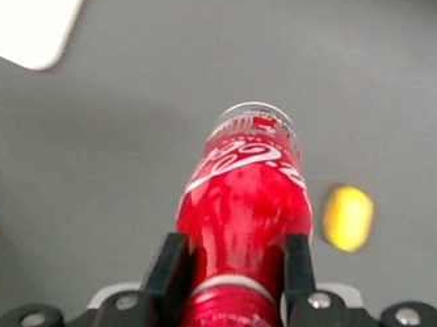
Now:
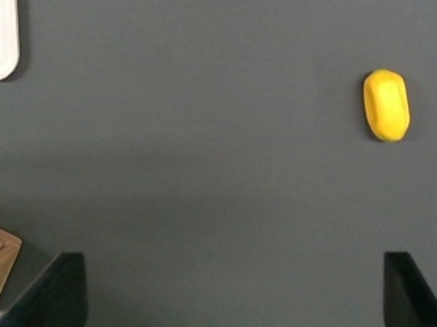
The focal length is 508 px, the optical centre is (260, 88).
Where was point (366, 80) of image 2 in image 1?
[337, 191]
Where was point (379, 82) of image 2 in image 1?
[349, 199]
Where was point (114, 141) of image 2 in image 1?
[106, 157]
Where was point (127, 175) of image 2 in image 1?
[105, 190]
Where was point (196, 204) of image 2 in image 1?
[153, 237]
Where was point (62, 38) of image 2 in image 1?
[99, 54]
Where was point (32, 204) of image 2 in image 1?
[8, 182]
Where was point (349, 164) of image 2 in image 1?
hidden
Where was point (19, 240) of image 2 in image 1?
out of view
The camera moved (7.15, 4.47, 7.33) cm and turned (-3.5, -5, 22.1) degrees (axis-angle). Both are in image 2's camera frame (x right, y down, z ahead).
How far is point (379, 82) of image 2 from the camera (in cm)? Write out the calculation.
Match in image 1: (349, 199)
Lens distortion: small
With the camera's turn undone = (349, 199) rotated by (3.5, 5, -22.1) degrees = (424, 119)
Shift in x = 424 − 379 = 45 px
Pixels from centre = 424 − 260 = 164 px
Depth = (focal length × move right − pixels from centre × move ahead) / shift = (508 × 7.15 − 164 × 7.33) / 45 = (3632.2 − 1202.12) / 45 = 2430.08 / 45 = 54.0 cm
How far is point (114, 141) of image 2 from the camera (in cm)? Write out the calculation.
Match in image 1: (106, 157)
Lens distortion: small
With the camera's turn undone = (106, 157) rotated by (3.5, 5, -22.1) degrees = (183, 168)
Shift in x = 183 − 114 = 69 px
Pixels from centre = 183 − 260 = -77 px
Depth = (focal length × move right − pixels from centre × move ahead) / shift = (508 × 7.15 − (-77) × 7.33) / 69 = (3632.2 − (-564.41)) / 69 = 4196.61 / 69 = 60.8 cm
